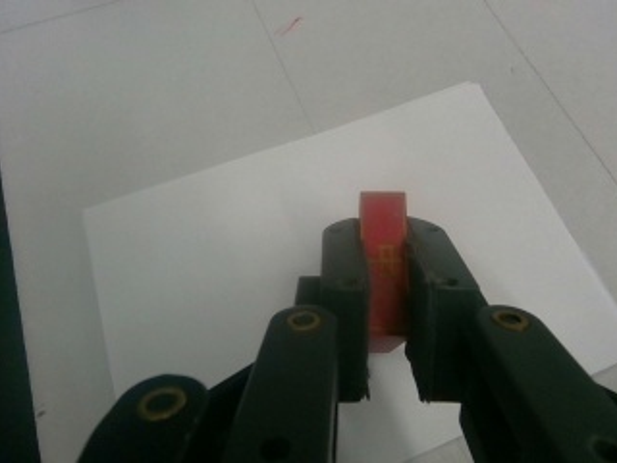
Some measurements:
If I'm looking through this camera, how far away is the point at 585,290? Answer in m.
Depth: 0.125 m.
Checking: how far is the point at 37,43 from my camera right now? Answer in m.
I'd say 0.175 m.
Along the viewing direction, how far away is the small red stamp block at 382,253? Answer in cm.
It's about 9.6 cm away.
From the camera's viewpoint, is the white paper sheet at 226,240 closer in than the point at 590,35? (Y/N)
Y
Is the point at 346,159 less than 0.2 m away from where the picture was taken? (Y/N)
Y
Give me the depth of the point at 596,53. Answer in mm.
Close to 159 mm.
